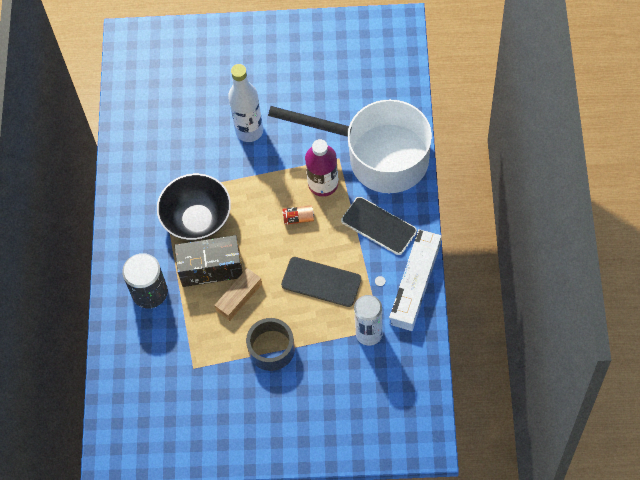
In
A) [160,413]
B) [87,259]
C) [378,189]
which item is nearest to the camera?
[160,413]

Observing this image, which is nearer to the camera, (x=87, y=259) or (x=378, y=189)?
(x=378, y=189)

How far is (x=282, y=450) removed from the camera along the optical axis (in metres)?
2.623

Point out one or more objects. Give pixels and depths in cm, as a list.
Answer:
- bottle (245, 106): 279.7 cm
- box (208, 261): 272.3 cm

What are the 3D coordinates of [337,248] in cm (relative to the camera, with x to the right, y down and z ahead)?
(3.6, 1.7, 280.3)

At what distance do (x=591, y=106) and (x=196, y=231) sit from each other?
52.14 inches

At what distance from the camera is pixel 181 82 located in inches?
117.97

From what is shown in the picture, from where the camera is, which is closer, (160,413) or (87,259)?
(160,413)

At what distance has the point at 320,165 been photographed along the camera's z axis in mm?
2753

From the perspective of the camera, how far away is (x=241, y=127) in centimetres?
287.2

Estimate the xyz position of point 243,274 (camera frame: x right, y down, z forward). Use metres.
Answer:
(-0.152, 0.069, 2.754)

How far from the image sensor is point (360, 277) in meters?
2.764

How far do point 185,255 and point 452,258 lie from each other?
38.04 inches

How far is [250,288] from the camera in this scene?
274.0 cm

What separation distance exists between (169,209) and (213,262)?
18.6 cm

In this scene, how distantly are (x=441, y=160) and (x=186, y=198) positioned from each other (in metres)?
0.969

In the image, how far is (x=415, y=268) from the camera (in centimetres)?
273.5

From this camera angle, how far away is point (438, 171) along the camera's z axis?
3.599 m
